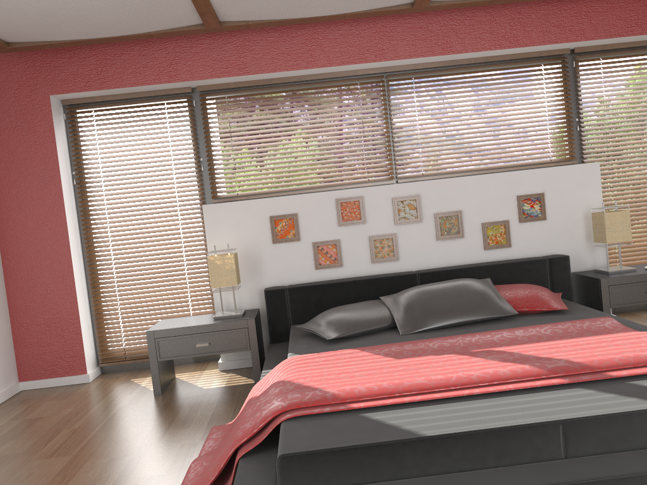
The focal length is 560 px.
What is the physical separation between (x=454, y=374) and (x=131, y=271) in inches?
113

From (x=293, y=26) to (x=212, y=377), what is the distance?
101 inches

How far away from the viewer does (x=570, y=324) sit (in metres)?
2.85

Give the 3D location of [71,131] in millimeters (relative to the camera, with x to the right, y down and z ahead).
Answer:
(-1903, -843, 4235)

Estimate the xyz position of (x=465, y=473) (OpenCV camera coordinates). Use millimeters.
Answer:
(450, 732, 1776)

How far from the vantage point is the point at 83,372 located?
4126 millimetres

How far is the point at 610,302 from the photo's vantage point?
3.69 m

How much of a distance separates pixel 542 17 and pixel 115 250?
3627 mm

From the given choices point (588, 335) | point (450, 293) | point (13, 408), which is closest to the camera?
point (588, 335)

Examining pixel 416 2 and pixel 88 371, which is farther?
pixel 88 371

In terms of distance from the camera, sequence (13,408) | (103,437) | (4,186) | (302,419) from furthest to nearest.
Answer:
(4,186) → (13,408) → (103,437) → (302,419)

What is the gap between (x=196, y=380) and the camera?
386cm

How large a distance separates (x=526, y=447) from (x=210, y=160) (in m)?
3.16

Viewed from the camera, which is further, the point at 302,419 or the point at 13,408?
the point at 13,408

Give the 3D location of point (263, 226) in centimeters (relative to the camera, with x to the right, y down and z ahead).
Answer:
(-43, -12, 402)

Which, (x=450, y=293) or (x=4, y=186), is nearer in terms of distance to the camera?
(x=450, y=293)

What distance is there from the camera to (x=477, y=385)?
6.99 feet

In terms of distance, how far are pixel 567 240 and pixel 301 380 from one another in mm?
2629

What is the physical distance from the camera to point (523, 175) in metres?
4.07

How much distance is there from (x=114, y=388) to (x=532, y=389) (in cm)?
291

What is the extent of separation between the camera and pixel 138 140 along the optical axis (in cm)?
422

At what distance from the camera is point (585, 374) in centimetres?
215

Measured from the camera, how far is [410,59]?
410 centimetres
